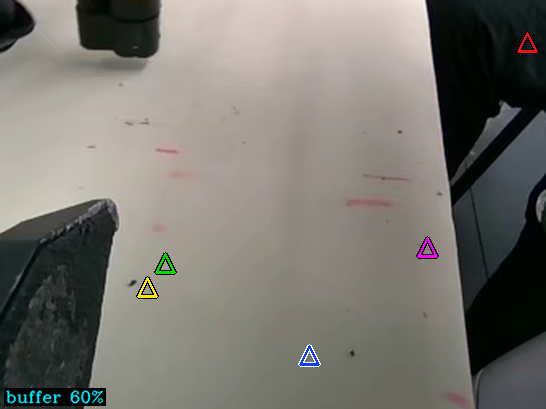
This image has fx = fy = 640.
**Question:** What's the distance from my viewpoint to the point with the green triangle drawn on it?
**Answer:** Roughly 0.245 metres.

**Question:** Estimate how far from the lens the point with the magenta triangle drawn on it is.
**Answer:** Roughly 0.259 metres.

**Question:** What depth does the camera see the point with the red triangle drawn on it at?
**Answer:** Roughly 0.833 metres.

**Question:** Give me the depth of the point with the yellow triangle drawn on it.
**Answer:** Roughly 0.235 metres.

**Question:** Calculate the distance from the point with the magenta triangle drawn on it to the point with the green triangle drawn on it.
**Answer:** Roughly 0.105 metres.

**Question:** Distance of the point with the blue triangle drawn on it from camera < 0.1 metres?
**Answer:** No.

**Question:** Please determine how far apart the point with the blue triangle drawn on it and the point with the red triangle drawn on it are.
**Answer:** Roughly 0.747 metres.

